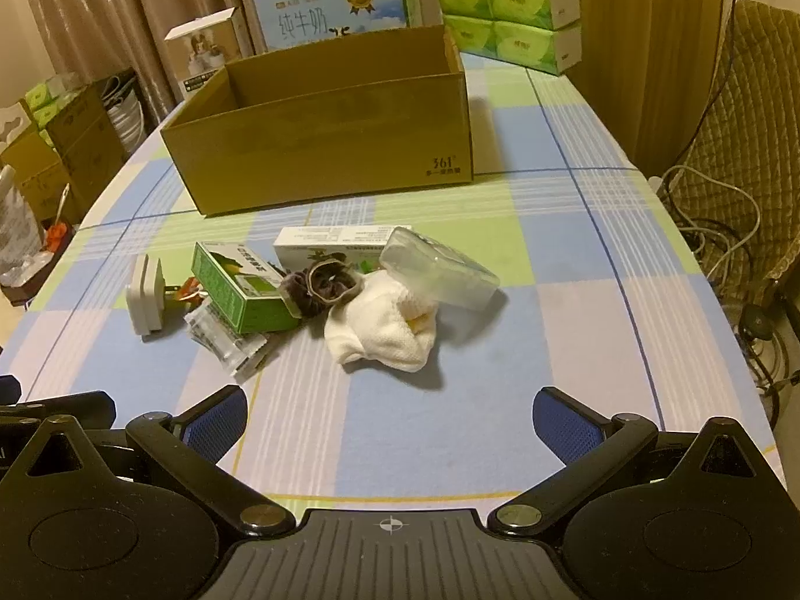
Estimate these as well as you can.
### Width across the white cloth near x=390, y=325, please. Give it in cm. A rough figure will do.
8 centimeters.

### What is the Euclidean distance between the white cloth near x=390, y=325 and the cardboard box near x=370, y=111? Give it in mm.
230 millimeters.

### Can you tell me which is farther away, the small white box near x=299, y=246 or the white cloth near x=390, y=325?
The small white box.

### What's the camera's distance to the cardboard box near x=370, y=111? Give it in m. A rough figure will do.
0.40 meters.

